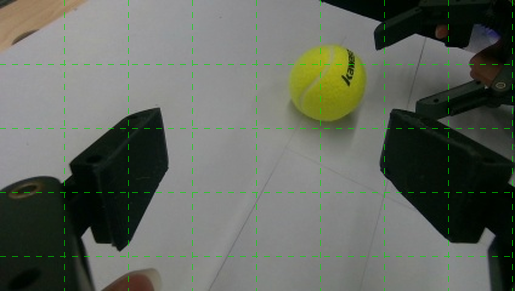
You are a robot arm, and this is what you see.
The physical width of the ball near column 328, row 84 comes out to 6.3 cm.
